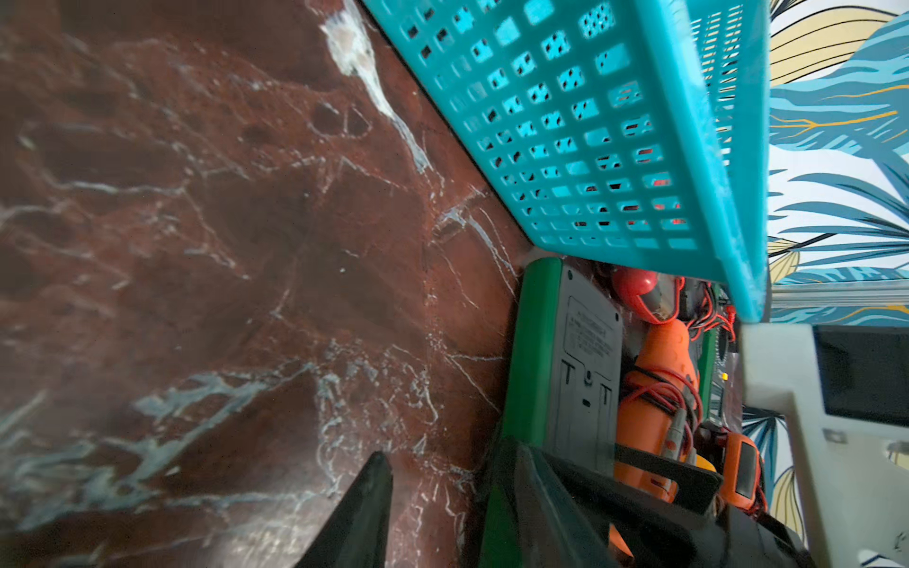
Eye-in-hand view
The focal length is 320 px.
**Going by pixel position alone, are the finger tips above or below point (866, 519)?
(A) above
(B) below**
(A)

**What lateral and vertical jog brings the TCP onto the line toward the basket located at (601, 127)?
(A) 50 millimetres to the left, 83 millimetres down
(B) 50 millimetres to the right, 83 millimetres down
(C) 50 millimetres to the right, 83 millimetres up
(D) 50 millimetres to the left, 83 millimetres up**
(C)

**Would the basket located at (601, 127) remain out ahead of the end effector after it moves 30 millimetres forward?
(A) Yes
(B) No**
(A)

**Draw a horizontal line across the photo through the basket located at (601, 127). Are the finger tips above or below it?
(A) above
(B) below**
(B)

